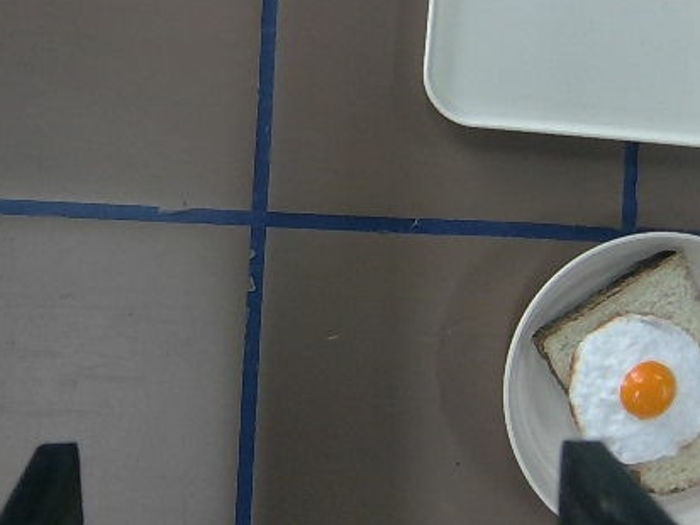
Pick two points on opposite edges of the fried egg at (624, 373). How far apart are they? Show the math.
True size ≈ 9.2 cm
Edge pixels: (587, 336), (690, 439)
Apparent size = √((690 - 587)² + (439 - 336)²) = 146 px
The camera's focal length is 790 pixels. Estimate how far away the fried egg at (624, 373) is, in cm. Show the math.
Depth = focal length · true size / apparent size = 790 · 9.2 / 146 = 49.8 cm
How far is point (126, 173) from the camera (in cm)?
49.8
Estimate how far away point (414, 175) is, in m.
0.50
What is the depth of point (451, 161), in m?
0.51
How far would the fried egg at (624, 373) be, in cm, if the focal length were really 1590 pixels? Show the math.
Depth = focal length · true size / apparent size = 1590 · 9.2 / 146 = 100.2 cm
